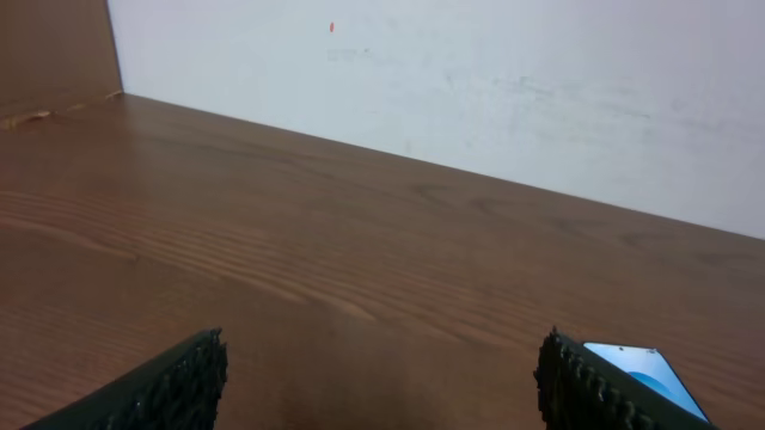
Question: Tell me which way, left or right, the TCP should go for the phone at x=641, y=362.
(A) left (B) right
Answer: (B)

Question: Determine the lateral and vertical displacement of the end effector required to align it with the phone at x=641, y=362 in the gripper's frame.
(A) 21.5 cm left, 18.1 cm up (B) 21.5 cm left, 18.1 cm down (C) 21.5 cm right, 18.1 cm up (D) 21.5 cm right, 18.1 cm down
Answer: (D)

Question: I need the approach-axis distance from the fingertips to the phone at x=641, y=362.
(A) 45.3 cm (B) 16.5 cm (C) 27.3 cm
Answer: (B)

